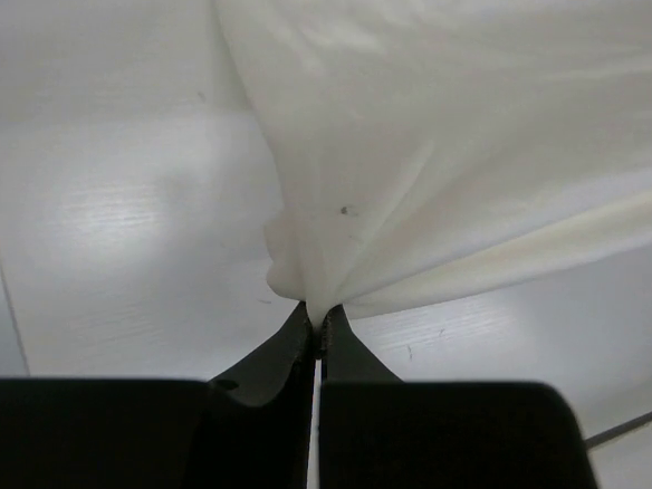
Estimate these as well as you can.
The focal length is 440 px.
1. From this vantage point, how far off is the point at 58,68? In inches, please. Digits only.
12
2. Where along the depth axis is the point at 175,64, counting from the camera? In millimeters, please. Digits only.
326
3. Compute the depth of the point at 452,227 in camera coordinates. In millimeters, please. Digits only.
364
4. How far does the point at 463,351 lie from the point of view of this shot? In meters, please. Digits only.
0.43
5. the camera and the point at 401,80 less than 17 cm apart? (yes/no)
no
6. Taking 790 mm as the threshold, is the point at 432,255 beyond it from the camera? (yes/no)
no
